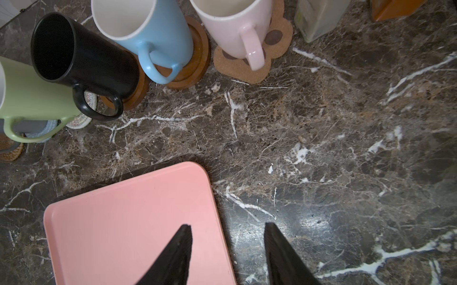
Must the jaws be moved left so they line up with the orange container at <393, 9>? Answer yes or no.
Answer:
No
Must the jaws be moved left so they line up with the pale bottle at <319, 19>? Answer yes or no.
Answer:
No
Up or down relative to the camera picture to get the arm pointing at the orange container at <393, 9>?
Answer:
Go up.
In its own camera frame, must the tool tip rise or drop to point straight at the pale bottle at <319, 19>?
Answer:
Go up to aim at the pale bottle at <319, 19>.
